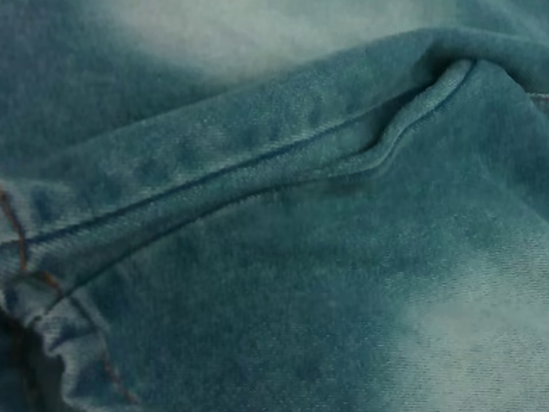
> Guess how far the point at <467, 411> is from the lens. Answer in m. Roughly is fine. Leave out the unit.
0.27
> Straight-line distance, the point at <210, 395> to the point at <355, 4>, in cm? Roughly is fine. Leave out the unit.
20
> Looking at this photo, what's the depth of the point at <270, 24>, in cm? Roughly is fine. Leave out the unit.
33
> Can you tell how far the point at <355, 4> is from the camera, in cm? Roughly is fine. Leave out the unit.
37
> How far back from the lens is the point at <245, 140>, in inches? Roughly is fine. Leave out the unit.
10
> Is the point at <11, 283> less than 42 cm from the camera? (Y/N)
Y.
